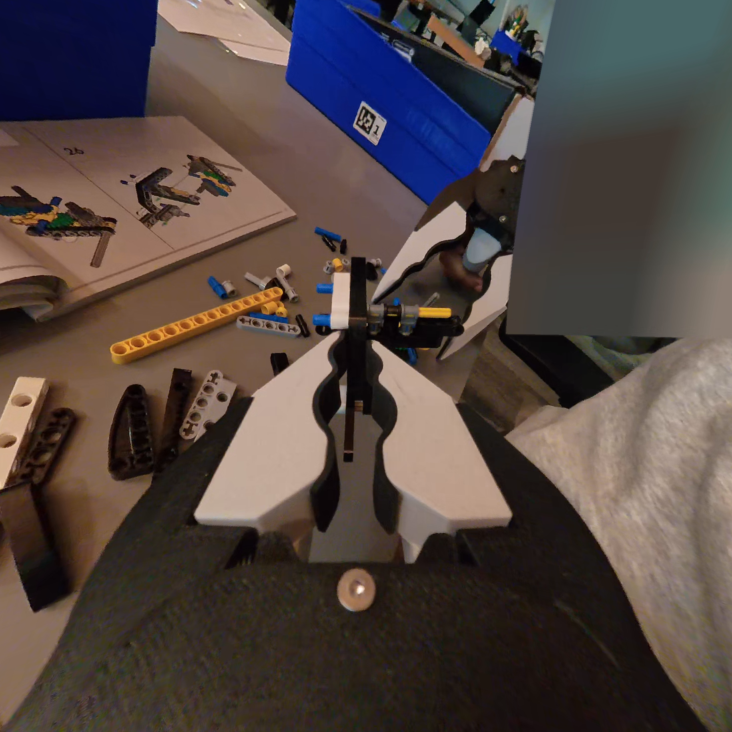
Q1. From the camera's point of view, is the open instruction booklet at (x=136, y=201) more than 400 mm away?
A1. Nope.

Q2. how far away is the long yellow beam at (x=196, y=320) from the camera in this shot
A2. 17.8 cm.

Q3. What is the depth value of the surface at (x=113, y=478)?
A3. 12.7 cm.

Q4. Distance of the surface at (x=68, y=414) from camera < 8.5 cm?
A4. Nope.

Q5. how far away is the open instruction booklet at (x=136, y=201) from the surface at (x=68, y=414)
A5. 14.6 cm.

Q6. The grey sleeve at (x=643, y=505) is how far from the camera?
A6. 17.4 cm.

